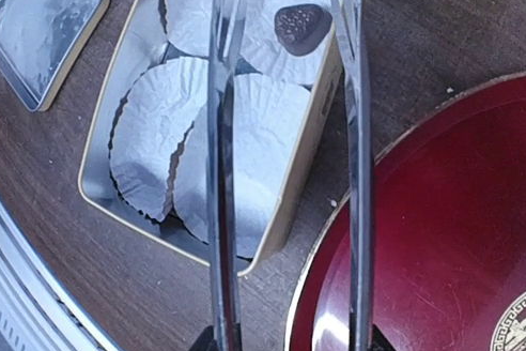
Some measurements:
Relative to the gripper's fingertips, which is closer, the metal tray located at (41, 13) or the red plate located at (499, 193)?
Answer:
red plate
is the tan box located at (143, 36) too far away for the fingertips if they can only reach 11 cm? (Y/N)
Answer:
Y
